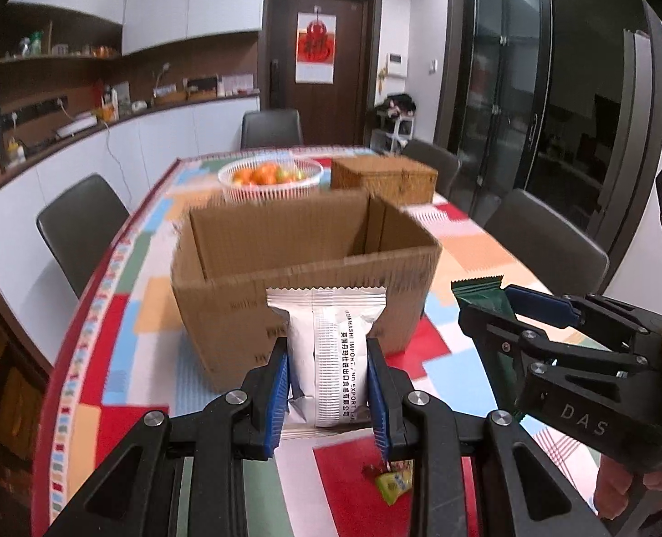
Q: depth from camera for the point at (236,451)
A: 0.060 m
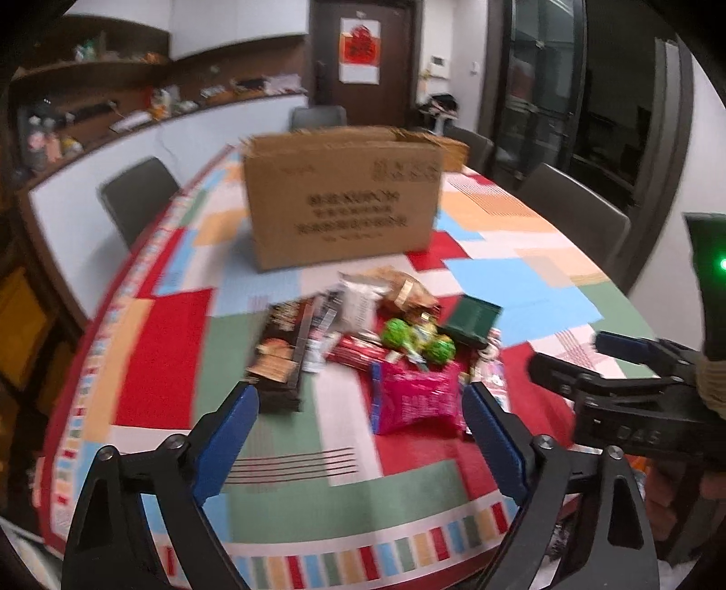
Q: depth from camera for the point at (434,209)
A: 0.327 m
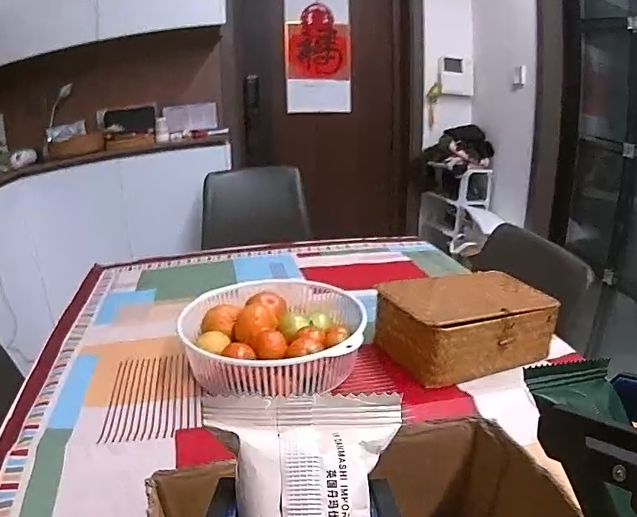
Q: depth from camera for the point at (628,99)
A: 1.390 m
